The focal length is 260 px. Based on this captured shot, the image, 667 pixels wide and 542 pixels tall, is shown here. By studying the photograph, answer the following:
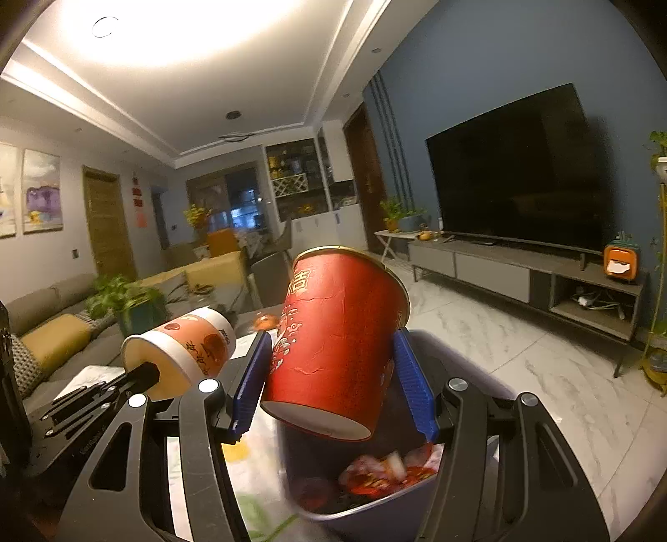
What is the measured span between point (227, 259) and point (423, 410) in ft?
7.271

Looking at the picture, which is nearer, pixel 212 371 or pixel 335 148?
pixel 212 371

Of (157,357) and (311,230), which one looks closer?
(157,357)

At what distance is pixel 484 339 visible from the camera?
1.176m

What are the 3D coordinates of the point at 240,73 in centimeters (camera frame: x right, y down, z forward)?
(-104.8, -227.5, 213.7)

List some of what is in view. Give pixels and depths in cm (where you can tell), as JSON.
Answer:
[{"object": "red paper cup", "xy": [334, 334], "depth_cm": 9.8}, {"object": "grey-purple bin", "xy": [375, 507]}]

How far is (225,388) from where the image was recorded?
0.248ft

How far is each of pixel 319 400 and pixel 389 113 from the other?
125.08 inches

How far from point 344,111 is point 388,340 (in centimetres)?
446.6

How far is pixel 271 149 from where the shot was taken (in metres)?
4.544

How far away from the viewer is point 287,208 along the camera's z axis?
4.828 m

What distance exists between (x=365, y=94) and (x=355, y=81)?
0.285m

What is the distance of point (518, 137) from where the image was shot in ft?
3.362

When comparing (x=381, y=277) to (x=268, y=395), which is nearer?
(x=268, y=395)

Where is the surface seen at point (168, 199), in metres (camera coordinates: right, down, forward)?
(-3.321, -1.490, 4.286)

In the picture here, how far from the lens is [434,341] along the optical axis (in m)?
0.318

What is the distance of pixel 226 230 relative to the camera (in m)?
3.002

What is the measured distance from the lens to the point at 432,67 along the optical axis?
1545mm
